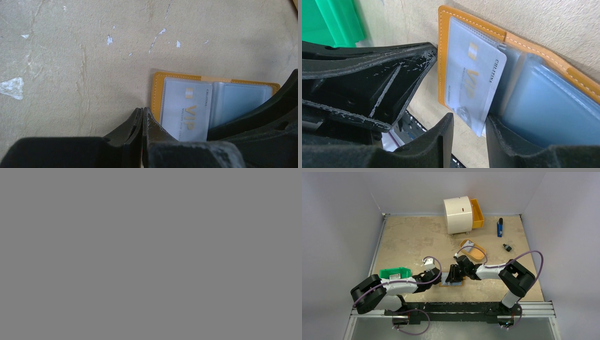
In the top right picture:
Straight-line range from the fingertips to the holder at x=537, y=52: 3.1 inches.
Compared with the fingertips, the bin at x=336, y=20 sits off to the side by 7.3 inches to the left.
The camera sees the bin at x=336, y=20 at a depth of 9.3 inches.
